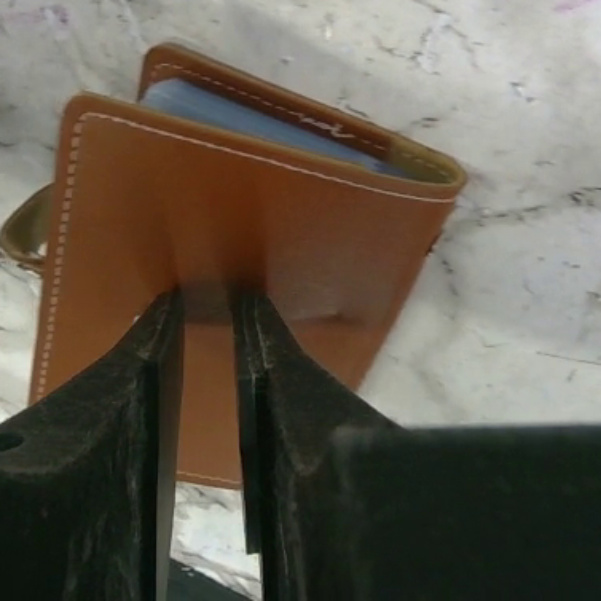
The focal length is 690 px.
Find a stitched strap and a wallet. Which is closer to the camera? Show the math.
Stitched strap: pixel (27, 222), depth: about 15.6 cm
Wallet: pixel (230, 187), depth: about 13.4 cm
Compare the depths: 13.4 < 15.6
Closer: wallet
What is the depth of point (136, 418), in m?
0.084
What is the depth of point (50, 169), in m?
0.188
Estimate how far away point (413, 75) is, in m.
0.138
